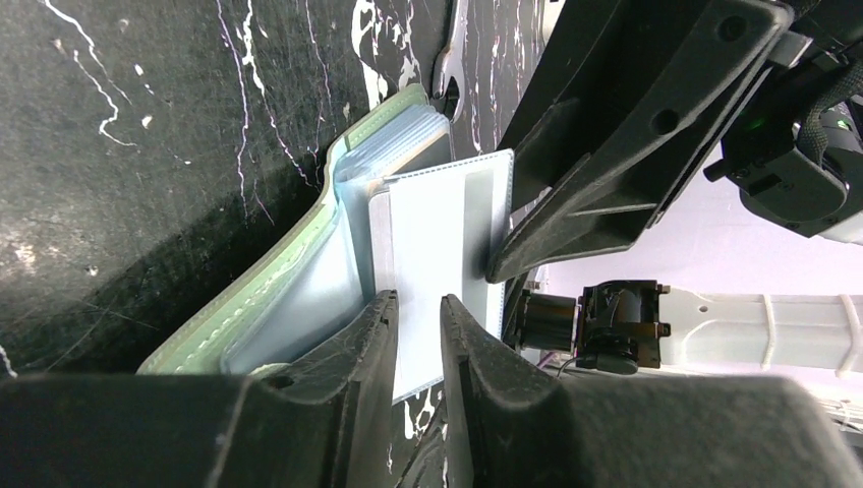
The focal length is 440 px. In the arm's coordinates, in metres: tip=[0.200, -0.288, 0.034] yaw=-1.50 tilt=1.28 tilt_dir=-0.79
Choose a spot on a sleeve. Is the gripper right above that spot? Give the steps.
Sleeve: at (440, 229)
Where the gripper would land: (415, 300)
Gap right in the picture ≈ 0.004 m
Gap up in the picture ≈ 0.025 m
Picture right, in the arm's axes = (cos(yaw), sin(yaw)) = (cos(-1.50), sin(-1.50)) = (0.071, -0.997)
Picture up, in the arm's axes = (-sin(yaw), cos(yaw)) = (0.997, 0.071)
Move = gap right × picture right + gap up × picture up = 0.004 × (0.071, -0.997) + 0.025 × (0.997, 0.071) = (0.025, -0.002) m
New position = tip + move = (0.200, -0.288) + (0.025, -0.002) = (0.225, -0.290) m
Distance to move = √(0.025² + (-0.002)²) = 0.025 m
Lined up (within 0.02 m)? 0.025 ≥ 0.02, so no
